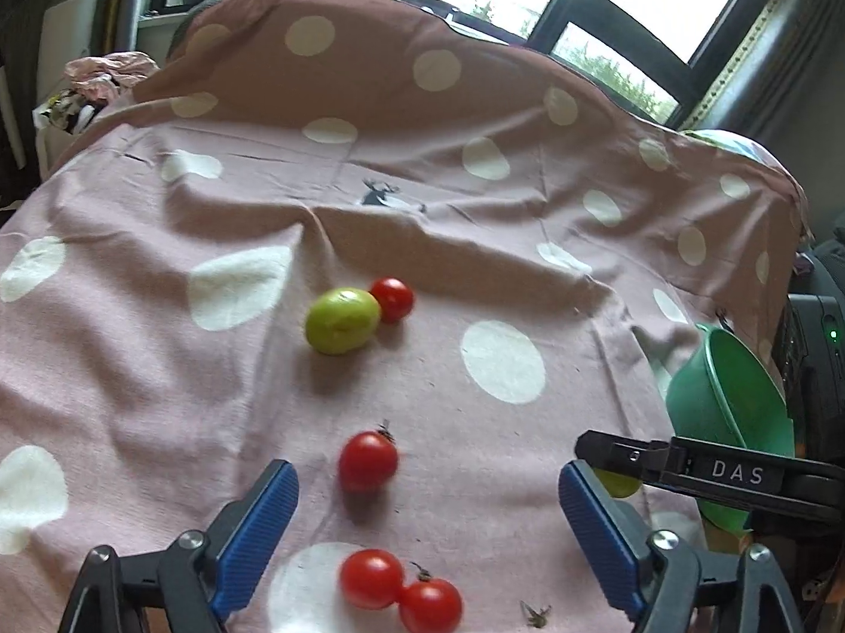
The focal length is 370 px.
In a nearest-first ordering of the tomato near (370, 575) and the green apple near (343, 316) by distance from the camera, would placing the green apple first be correct or wrong?
[A] correct
[B] wrong
[B] wrong

Would the tomato near (370, 575) need a longer hook than the green apple to pull it in to the camera?
[A] no
[B] yes
[A] no

To get the glossy green plastic bowl near (722, 397) more centred, should the arm rotate the camera a bit left?
[A] no
[B] yes
[A] no

Suppose you trimmed away the left half of the picture. Would most of the pink cloth near (134, 365) remain?
[A] no
[B] yes
[A] no

